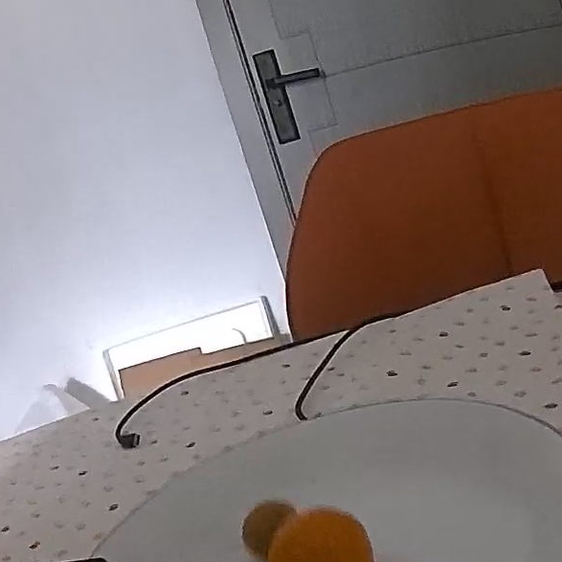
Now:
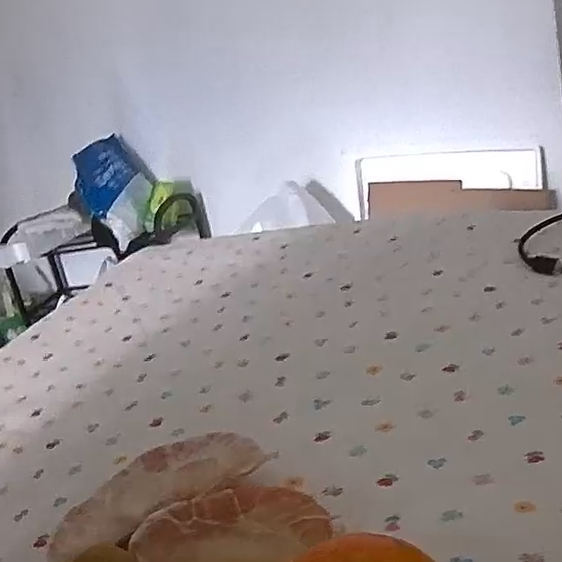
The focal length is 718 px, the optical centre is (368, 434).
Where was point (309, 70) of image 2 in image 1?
[44, 275]
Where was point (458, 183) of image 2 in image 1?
[197, 350]
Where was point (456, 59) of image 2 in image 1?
[169, 235]
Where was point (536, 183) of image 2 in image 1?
[266, 332]
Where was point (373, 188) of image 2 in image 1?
[124, 373]
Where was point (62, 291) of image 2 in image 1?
out of view
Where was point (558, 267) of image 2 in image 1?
[134, 441]
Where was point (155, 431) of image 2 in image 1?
out of view
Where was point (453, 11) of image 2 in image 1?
[157, 190]
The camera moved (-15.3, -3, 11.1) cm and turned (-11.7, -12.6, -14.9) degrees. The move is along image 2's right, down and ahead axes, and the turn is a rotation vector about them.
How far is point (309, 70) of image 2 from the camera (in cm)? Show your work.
Match in image 1: (44, 275)
Lens distortion: too large to triangulate
Depth: about 162.5 cm
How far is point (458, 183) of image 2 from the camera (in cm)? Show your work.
Match in image 1: (197, 350)
Lens distortion: too large to triangulate
Depth: about 163.9 cm
